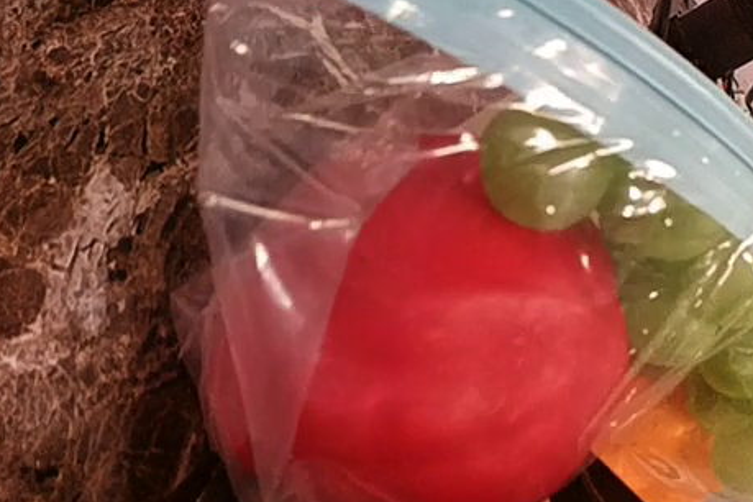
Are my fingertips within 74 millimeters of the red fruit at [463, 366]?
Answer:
yep
